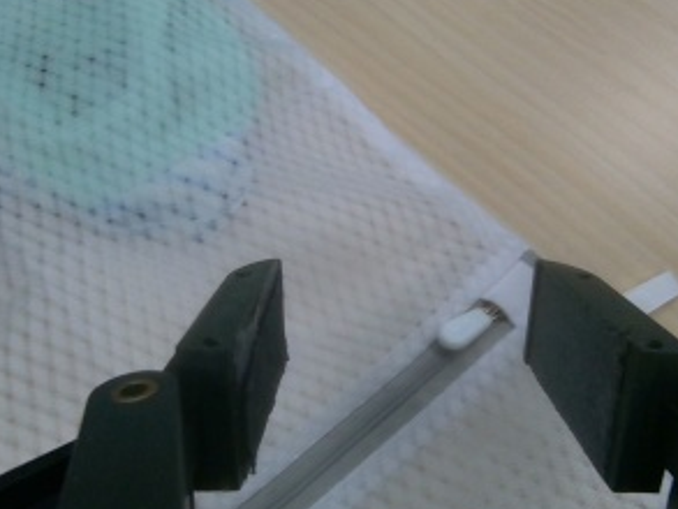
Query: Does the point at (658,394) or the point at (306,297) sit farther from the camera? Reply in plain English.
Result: It would be the point at (306,297).
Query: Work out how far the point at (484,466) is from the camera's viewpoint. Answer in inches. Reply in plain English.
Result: The point at (484,466) sits about 6.2 inches away.
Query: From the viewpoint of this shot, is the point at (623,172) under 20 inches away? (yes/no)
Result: Yes
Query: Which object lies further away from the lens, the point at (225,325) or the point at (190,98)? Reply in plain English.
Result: The point at (190,98), by depth.
